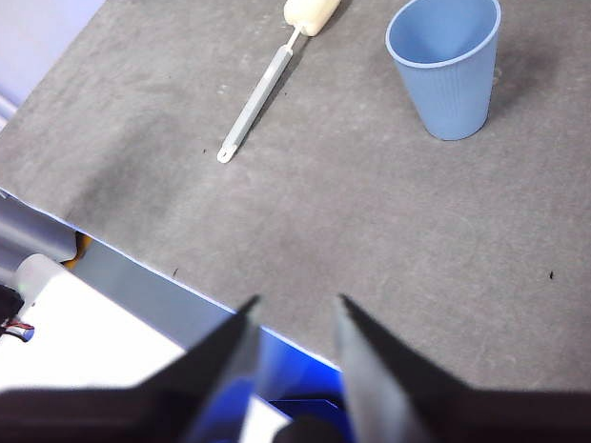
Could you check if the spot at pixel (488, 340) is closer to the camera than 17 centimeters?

No

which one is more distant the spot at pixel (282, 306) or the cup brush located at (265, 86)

The cup brush located at (265, 86)

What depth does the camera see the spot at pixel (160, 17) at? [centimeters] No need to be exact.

Roughly 73 centimeters

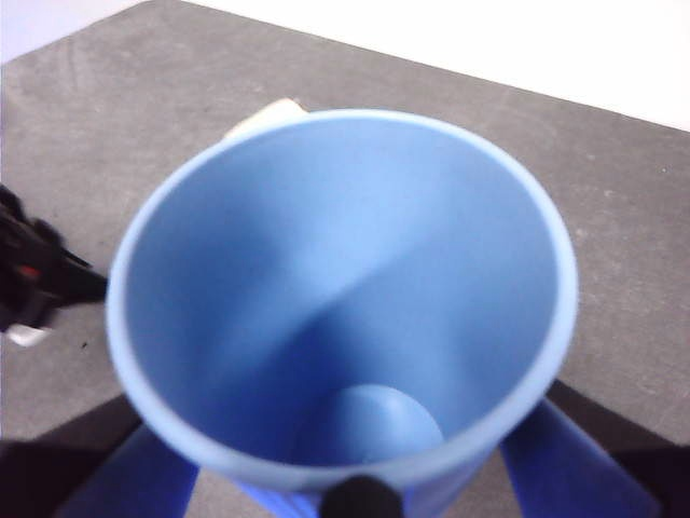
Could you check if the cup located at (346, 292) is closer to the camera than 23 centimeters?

Yes

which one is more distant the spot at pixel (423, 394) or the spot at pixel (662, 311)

The spot at pixel (662, 311)

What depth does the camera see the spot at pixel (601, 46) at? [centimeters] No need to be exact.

Roughly 63 centimeters

